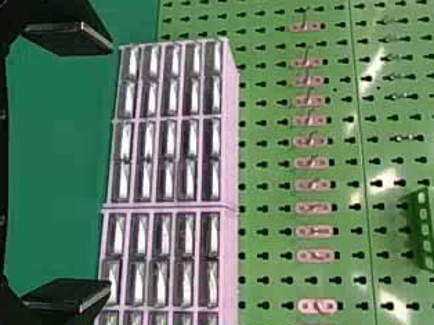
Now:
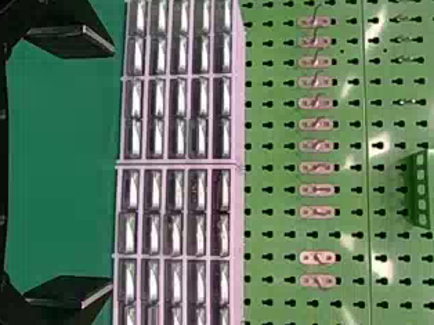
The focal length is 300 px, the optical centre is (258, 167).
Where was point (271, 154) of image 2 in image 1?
[266, 194]
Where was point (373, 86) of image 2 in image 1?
[369, 123]
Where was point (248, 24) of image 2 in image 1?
[241, 66]
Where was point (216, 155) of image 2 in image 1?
[205, 198]
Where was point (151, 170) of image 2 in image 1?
[138, 214]
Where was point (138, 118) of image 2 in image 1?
[127, 160]
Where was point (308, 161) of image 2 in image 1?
[305, 201]
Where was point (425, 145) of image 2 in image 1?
[426, 183]
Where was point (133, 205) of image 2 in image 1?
[118, 251]
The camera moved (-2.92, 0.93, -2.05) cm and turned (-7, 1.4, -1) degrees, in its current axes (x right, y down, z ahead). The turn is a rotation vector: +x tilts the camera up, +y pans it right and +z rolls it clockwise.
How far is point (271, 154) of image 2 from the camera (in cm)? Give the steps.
Same point in image 1: (266, 194)
Lens distortion: small
Without the rotation = (266, 194) rotated by (7, -1.4, 1) degrees = (258, 157)
Disparity in x = 258 - 271 = -13 px
Pixels from centre = 258 - 258 = 0 px
Depth = (focal length · move right - pixels from centre · move ahead) / disparity = (300 · (-2.92) - 0 · (-2.05)) / (-13) = (-876 - 0) / (-13) = -876 / (-13) = 67.4 cm
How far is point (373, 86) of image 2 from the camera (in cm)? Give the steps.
Same point in image 1: (369, 123)
Lens distortion: small
Without the rotation = (369, 123) rotated by (7, -1.4, 1) degrees = (365, 87)
Disparity in x = 365 - 373 = -8 px, too small to triangulate
Depth ≈ 68.3 cm
